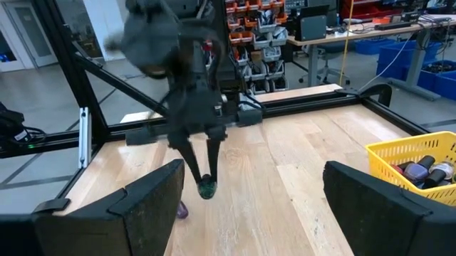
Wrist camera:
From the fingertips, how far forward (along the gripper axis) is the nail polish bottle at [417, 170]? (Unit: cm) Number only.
20.4
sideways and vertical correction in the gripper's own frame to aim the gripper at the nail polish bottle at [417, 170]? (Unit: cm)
27.4 right, then 12.4 down
